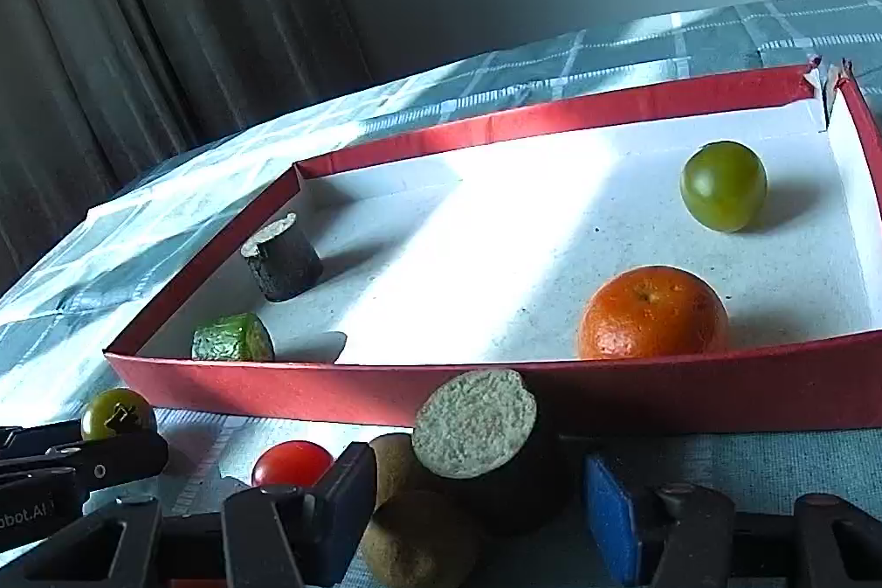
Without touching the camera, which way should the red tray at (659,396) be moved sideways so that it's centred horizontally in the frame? Left
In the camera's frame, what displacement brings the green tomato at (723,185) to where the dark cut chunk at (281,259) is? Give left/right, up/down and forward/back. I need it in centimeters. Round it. 19 cm to the left, then 2 cm down, then 8 cm forward
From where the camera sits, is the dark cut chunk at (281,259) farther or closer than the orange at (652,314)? Farther
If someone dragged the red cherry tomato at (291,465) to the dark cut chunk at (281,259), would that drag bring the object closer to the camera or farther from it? Farther
